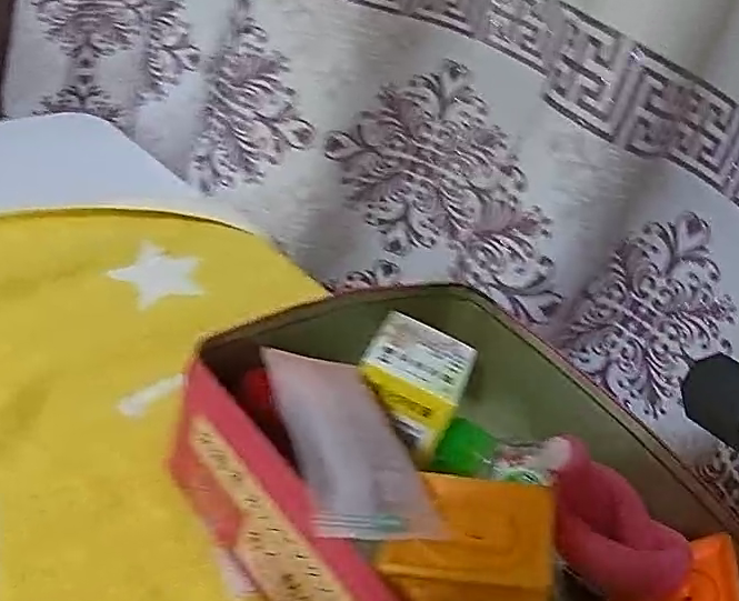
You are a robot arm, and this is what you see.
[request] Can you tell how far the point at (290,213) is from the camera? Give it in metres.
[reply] 0.457
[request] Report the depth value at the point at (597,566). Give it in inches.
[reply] 8.4
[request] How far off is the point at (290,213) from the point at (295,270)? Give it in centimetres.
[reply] 5.2
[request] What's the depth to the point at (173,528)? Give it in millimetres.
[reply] 241
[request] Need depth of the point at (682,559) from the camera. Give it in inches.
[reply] 8.4
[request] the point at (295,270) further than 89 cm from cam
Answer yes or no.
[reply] no
